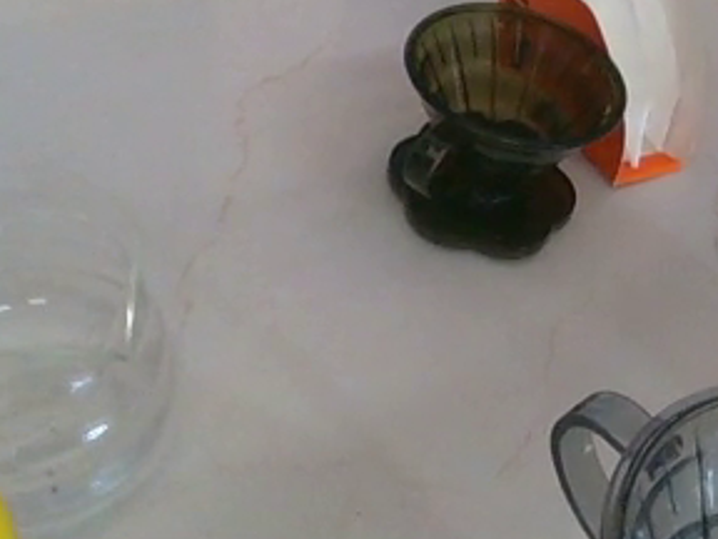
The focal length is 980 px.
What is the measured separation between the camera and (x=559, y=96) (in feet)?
1.57

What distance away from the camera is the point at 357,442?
40.4 centimetres

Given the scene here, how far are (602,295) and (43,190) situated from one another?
265 millimetres

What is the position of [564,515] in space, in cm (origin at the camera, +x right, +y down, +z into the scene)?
(8.2, 9.7, 39.4)

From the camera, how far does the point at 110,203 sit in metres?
0.47

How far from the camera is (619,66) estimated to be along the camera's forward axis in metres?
0.48

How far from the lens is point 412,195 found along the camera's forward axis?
480 millimetres

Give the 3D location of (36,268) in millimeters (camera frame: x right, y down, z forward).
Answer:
(-135, -2, 438)

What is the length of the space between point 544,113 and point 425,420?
0.17 meters

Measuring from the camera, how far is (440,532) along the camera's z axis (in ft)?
1.26

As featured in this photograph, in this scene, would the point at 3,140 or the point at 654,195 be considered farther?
the point at 654,195

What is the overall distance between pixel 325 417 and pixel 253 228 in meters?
0.11

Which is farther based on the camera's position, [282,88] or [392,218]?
[282,88]

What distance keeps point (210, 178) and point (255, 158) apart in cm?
2.6

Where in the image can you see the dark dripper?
(504, 111)

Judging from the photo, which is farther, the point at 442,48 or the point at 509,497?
the point at 442,48

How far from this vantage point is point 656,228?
0.51 meters

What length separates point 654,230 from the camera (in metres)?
0.51
